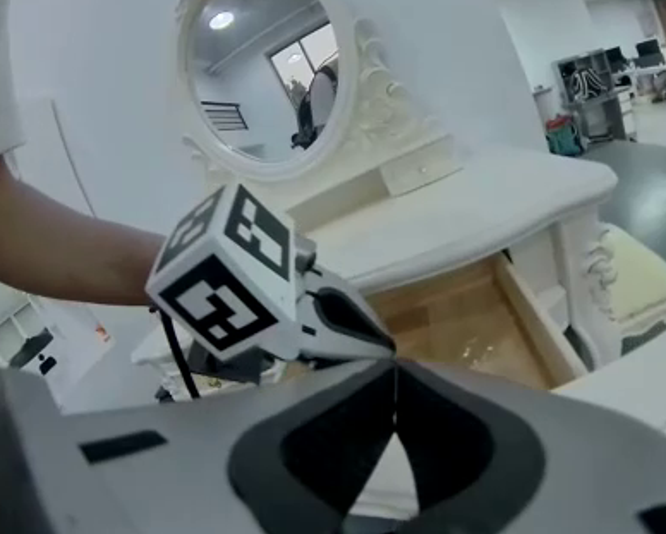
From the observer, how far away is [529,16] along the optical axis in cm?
170.7

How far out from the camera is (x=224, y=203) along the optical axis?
141 millimetres

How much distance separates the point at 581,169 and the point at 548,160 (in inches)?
3.27

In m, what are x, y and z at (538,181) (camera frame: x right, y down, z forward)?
(0.253, -0.104, 0.244)

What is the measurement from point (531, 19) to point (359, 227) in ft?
13.235

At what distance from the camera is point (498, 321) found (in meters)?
0.291

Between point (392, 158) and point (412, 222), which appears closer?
point (412, 222)

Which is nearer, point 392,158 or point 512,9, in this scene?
point 392,158

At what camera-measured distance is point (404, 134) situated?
56.1 cm

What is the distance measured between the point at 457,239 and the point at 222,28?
0.859 metres

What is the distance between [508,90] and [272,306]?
75.0 centimetres

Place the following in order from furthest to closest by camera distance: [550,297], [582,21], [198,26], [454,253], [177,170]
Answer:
1. [582,21]
2. [177,170]
3. [198,26]
4. [550,297]
5. [454,253]

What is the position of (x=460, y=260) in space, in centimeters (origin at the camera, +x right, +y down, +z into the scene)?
(13.3, -0.5, 24.8)

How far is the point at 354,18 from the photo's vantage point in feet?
1.481

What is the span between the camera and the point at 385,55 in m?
0.494

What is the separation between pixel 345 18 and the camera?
452 millimetres

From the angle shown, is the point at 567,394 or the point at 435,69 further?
the point at 435,69

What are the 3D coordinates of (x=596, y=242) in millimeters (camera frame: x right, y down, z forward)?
(325, -18, 217)

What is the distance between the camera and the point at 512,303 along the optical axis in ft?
0.951

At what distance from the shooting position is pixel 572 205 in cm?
19.4

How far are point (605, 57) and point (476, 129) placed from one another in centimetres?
399.1

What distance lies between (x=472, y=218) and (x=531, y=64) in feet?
12.341

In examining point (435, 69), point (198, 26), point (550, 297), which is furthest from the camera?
point (198, 26)
